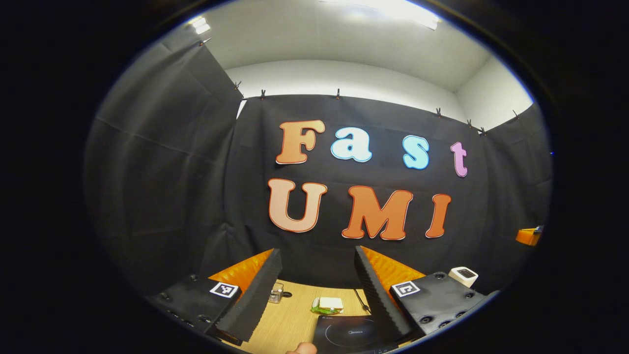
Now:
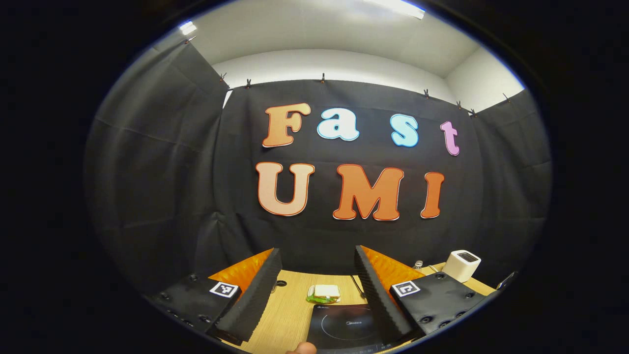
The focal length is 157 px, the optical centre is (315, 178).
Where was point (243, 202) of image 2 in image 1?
[252, 215]
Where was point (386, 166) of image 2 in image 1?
[396, 188]
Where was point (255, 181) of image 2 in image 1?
[266, 196]
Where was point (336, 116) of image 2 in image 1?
[350, 135]
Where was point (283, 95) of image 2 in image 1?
[298, 110]
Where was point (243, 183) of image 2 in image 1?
[255, 196]
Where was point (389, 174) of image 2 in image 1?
[399, 196]
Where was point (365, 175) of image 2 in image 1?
[375, 197]
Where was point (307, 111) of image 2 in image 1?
[322, 129]
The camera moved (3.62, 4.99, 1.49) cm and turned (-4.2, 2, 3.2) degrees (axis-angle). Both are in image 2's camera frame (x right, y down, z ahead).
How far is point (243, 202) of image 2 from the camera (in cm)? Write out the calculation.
Same point in image 1: (252, 215)
Lens distortion: too large to triangulate
Depth by eye ≈ 80.6 cm
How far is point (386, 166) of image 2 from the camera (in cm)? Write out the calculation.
Same point in image 1: (396, 188)
Lens distortion: too large to triangulate
Depth by eye ≈ 76.5 cm
